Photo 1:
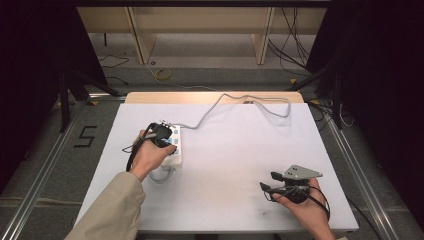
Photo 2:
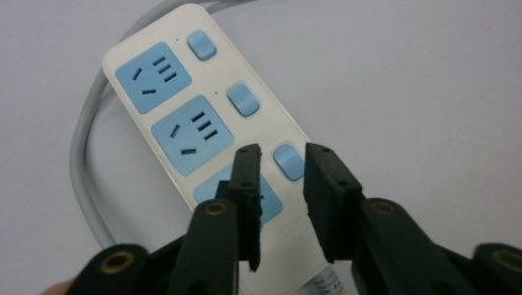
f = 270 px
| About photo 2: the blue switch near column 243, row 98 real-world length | 2 cm. |
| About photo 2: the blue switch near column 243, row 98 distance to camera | 14 cm. |
